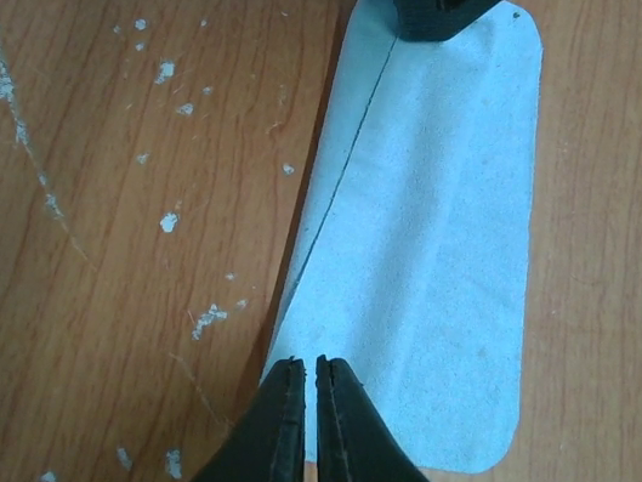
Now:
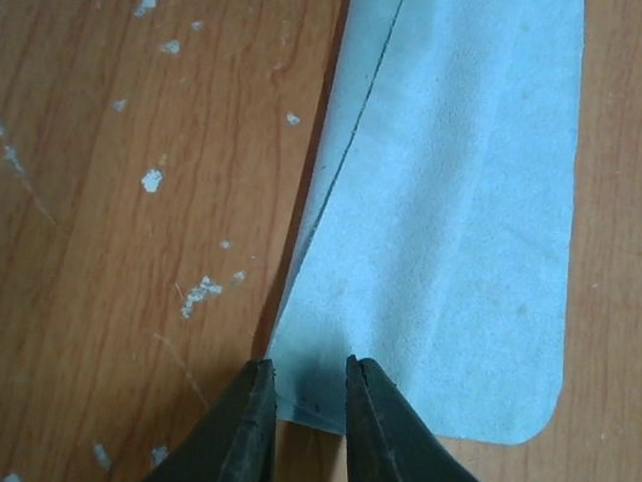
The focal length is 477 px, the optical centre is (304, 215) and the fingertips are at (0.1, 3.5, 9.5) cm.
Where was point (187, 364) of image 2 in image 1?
[197, 379]
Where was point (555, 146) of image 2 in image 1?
[511, 206]
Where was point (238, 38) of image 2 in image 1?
[242, 100]
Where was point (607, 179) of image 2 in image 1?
[564, 218]
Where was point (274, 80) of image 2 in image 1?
[273, 136]
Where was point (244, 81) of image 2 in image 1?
[247, 138]
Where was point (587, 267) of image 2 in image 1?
[546, 296]
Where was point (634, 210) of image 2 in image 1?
[588, 246]
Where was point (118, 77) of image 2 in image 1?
[141, 134]
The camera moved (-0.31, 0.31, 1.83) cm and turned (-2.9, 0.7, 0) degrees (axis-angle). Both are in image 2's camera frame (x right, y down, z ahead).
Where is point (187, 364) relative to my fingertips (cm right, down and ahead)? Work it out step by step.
Same point in image 1: (197, 379)
Lens distortion: small
Corrected for the turn = (197, 379) rotated by (2.9, -0.7, 0) degrees = (193, 353)
Disparity in y = 353 − 364 = -11 px
Pixels from centre = 353 − 215 = 138 px
Depth = (focal length × move down − pixels from centre × move ahead) ÷ disparity = (477 × 0.31 − 138 × 1.83) ÷ (-11) = (147.87 − 252.54) ÷ (-11) = -104.67 ÷ (-11) = 9.5 cm
Right of the camera = (x − centre x) × depth ÷ focal length = (187 − 304) × 9.5 ÷ 477 = -2.3 cm
Down from the camera = (y − centre y) × depth ÷ focal length = (364 − 215) × 9.5 ÷ 477 = 3.0 cm
From the fingertips = (right, down, depth) − fingertips = (-2.3, 3.0, 9.5) − (0.1, 3.5, 9.5) = (-2.4, -0.5, 0.0) cm
Between the fingers? maybe
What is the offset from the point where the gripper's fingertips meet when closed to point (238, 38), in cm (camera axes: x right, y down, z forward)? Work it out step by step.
Same point in image 1: (242, 100)
Lens distortion: small
Corrected for the turn = (242, 100) rotated by (2.9, -0.7, 0) degrees = (235, 74)
Disparity in y = 74 − 38 = 36 px
Pixels from centre = 74 − 215 = -141 px
Depth = (focal length × move down − pixels from centre × move ahead) ÷ disparity = (477 × 0.31 − (-141) × 1.83) ÷ 36 = (147.87 − (-258.03)) ÷ 36 = 405.9 ÷ 36 = 11.3 cm
Right of the camera = (x − centre x) × depth ÷ focal length = (238 − 304) × 11.3 ÷ 477 = -1.6 cm
Down from the camera = (y − centre y) × depth ÷ focal length = (38 − 215) × 11.3 ÷ 477 = -4.2 cm
From the fingertips = (right, down, depth) − fingertips = (-1.6, -4.2, 11.3) − (0.1, 3.5, 9.5) = (-1.7, -7.7, 1.8) cm
Between the fingers? no
